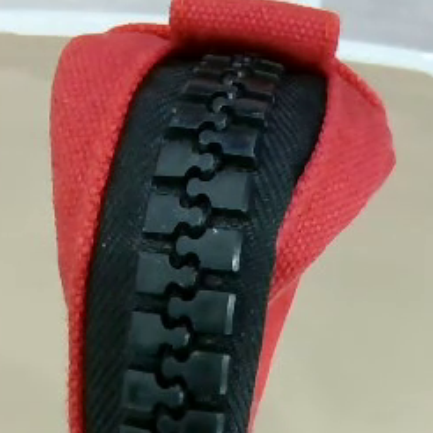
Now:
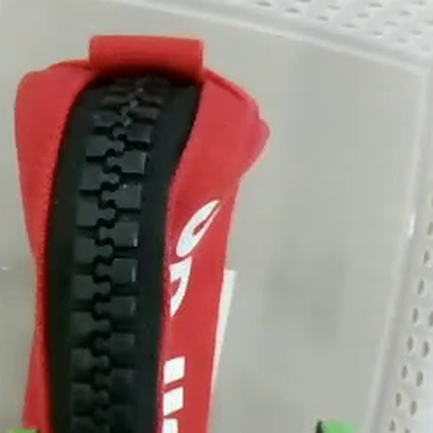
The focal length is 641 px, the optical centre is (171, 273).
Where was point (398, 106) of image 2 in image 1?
out of view
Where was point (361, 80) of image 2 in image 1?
out of view
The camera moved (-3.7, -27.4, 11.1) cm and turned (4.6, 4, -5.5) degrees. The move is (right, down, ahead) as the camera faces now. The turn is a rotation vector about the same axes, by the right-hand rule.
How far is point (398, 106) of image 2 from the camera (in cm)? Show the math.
Match in image 1: out of view, so can't triangulate
Estimated depth ≈ 25.5 cm
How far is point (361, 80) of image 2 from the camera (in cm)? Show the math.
Match in image 1: out of view, so can't triangulate
Estimated depth ≈ 25.1 cm
